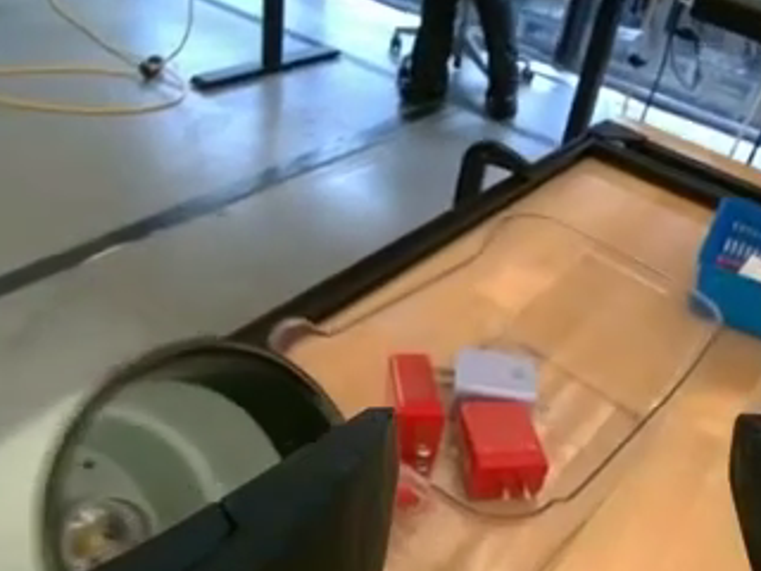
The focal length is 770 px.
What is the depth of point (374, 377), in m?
0.54
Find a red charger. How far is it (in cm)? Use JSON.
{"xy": [500, 443], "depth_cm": 46.7}
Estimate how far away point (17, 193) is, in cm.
211.0
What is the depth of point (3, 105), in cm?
247.4
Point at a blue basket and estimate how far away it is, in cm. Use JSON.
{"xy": [755, 229], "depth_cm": 76.6}
